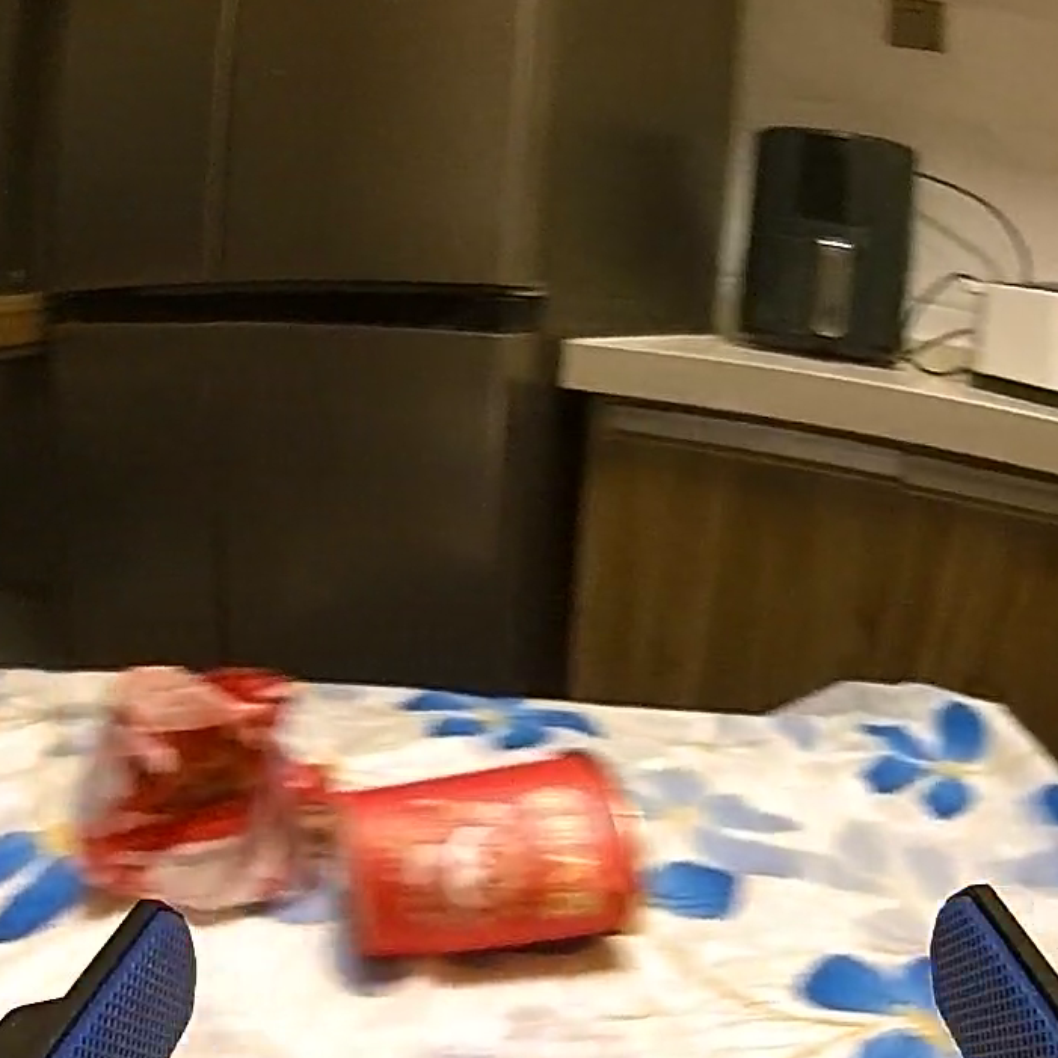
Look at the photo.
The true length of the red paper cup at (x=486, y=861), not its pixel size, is nine centimetres.
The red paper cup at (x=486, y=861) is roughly five centimetres across.
